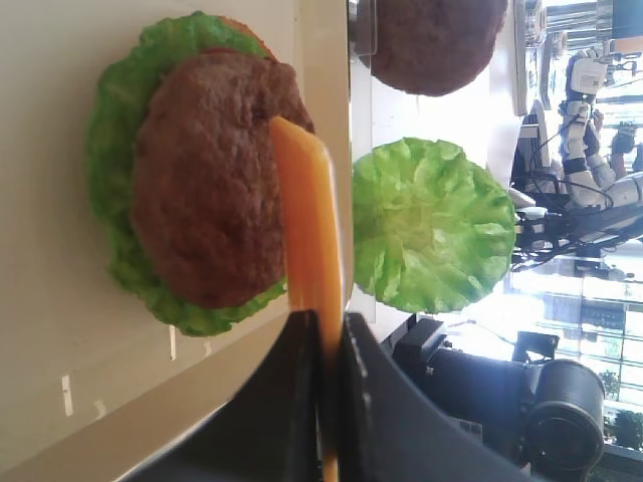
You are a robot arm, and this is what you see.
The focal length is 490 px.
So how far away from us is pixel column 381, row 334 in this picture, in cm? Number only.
40.5
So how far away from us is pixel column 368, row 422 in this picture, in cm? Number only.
7.2
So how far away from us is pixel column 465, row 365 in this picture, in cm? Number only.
47.9
